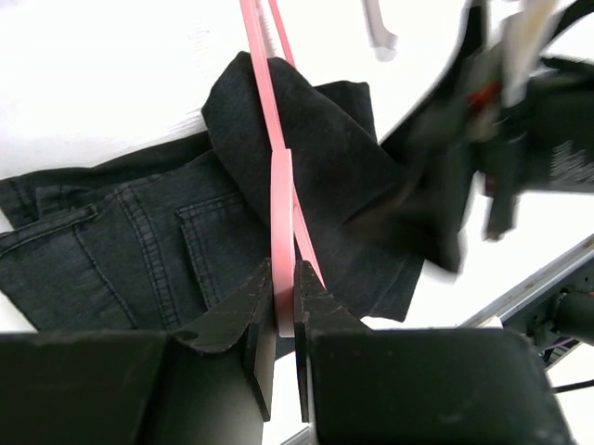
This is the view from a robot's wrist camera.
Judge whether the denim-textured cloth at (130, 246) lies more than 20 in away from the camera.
nope

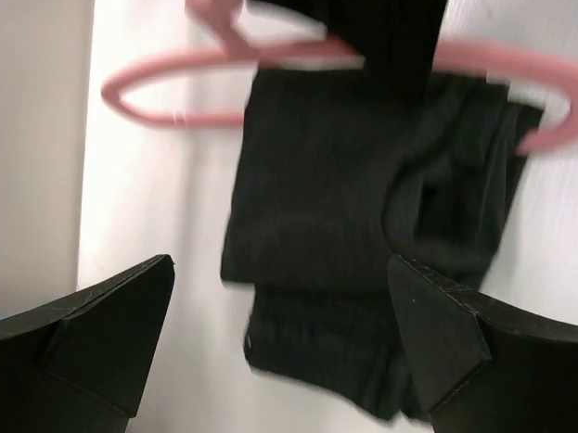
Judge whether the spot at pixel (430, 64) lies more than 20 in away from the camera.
nope

